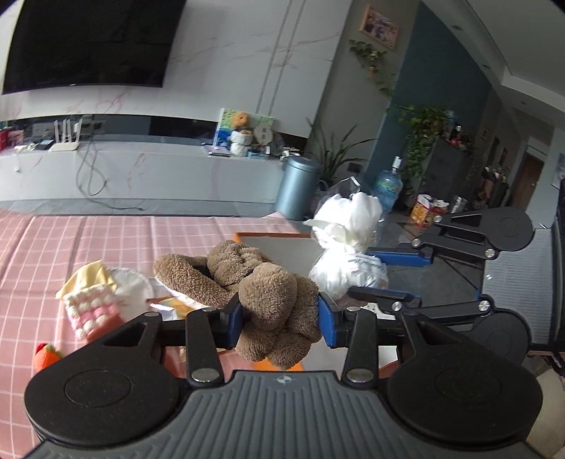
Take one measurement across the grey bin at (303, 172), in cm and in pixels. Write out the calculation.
Physical size ≈ 22.8 cm
Edge pixels: (281, 184), (314, 192)
Apparent size = √((314 − 281)² + (192 − 184)²) = 34 px
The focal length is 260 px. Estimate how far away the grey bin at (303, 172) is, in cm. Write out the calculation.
Depth = focal length × physical size / apparent size = 260 × 22.8 / 34 = 174.4 cm
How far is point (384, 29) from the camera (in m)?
1.699
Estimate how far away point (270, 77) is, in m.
1.630
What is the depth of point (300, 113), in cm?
188.1
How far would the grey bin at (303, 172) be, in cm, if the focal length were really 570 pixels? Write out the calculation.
Depth = focal length × physical size / apparent size = 570 × 22.8 / 34 = 382.2 cm
